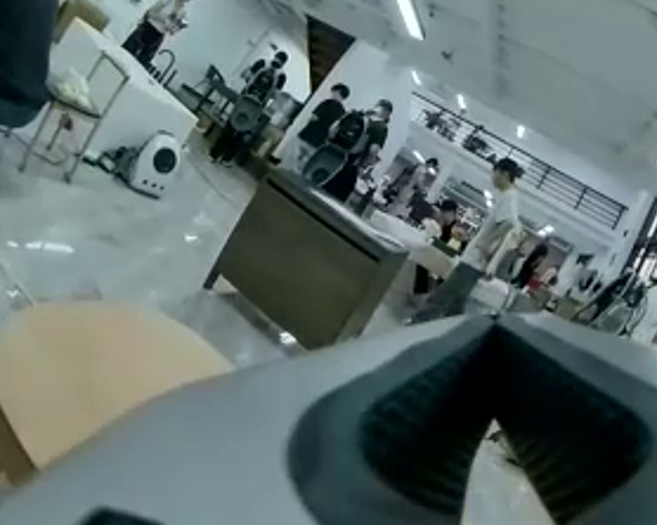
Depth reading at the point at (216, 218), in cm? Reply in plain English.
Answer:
Looking through the camera, the point at (216, 218) is about 287 centimeters away.
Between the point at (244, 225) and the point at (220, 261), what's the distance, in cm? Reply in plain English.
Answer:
The distance separating the point at (244, 225) and the point at (220, 261) is roughly 22 centimeters.
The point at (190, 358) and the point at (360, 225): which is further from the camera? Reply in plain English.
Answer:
Ranking the point at (190, 358) and the point at (360, 225) by depth, the farther comes out as the point at (360, 225).
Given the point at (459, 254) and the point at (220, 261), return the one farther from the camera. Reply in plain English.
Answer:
Of the pair the point at (459, 254) and the point at (220, 261), the one farther out is the point at (459, 254).
